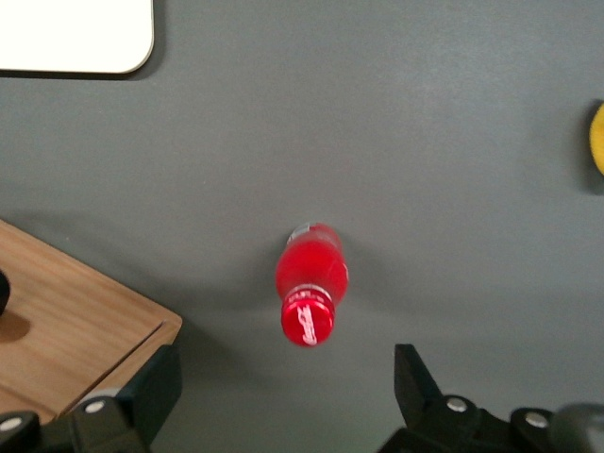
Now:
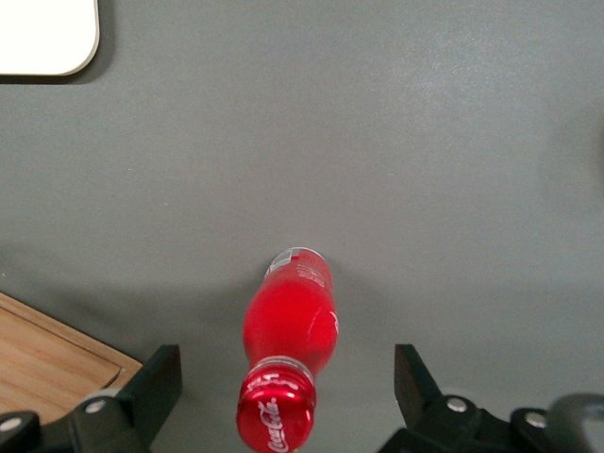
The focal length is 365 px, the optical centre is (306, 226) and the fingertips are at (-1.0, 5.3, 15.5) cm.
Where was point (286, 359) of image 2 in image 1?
[314, 286]
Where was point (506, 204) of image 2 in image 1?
[490, 189]
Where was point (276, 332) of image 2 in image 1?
[305, 271]
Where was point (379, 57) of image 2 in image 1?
[386, 63]
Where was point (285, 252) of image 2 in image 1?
[303, 225]
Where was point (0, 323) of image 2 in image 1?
[70, 276]
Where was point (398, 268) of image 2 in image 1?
[398, 241]
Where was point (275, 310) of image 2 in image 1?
[302, 258]
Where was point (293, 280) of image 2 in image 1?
[314, 240]
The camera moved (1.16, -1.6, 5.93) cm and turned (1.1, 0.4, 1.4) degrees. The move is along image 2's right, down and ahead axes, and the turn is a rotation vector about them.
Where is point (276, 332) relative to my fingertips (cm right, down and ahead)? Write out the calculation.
In image 1: (305, 271)
Lens distortion: small
Corrected for the turn = (305, 271) rotated by (-1.1, -0.4, -1.4) degrees = (304, 278)
Shift in y = 278 − 332 = -54 px
Pixels from centre = 278 − 226 = 52 px
Depth = (focal length × move down − pixels from centre × move ahead) ÷ shift = (365 × (-1.6) − 52 × 5.93) ÷ (-54) = (-584 − 308.36) ÷ (-54) = -892.36 ÷ (-54) = 16.5 cm
Right of the camera = (x − centre x) × depth ÷ focal length = (276 − 306) × 16.5 ÷ 365 = -1.4 cm
Down from the camera = (y − centre y) × depth ÷ focal length = (332 − 226) × 16.5 ÷ 365 = 4.8 cm
Offset = (right, down, depth) − fingertips = (-1.4, 4.8, 16.5) − (-1.0, 5.3, 15.5) = (-0.4, -0.5, 1.0) cm
Would closing now pinch that exact spot? maybe
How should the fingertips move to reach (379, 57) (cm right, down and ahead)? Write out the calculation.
In image 1: (386, 63)
Lens distortion: small, but the point shifts too little to triangulate reliably
Depth ≈ 28.9 cm
Right of the camera ≈ 5.9 cm
Down from the camera ≈ -13.6 cm
Offset = (right, down, depth) − fingertips = (5.9, -13.6, 28.9) − (-1.0, 5.3, 15.5) = (6.9, -18.9, 13.4) cm
Would closing now pinch that exact spot? no
